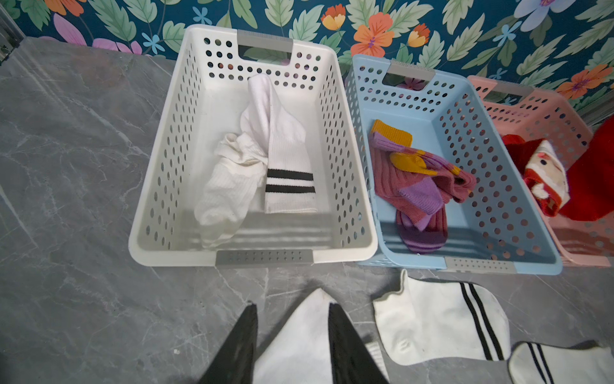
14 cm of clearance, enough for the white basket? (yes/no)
no
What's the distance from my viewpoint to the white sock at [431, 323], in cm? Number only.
26.0
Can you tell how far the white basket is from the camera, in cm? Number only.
27.8
